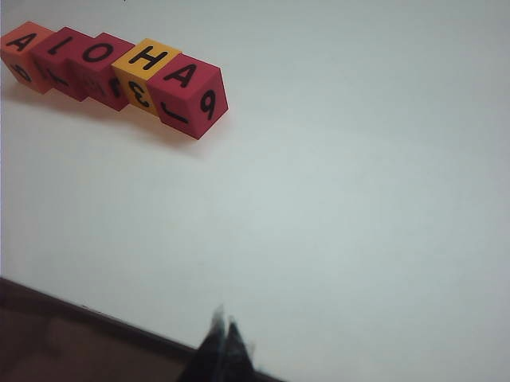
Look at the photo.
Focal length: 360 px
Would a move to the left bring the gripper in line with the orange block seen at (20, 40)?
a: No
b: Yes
b
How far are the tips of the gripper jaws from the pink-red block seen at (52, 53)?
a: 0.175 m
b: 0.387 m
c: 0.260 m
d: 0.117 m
b
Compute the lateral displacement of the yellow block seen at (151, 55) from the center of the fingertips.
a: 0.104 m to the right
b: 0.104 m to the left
b
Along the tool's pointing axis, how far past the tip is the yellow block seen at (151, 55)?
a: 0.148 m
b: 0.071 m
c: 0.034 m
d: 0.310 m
d
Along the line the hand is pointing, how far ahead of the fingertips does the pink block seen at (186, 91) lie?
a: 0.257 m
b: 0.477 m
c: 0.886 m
a
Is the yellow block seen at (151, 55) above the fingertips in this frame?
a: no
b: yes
b
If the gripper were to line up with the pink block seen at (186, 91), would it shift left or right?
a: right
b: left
b
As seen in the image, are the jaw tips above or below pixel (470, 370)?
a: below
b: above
b
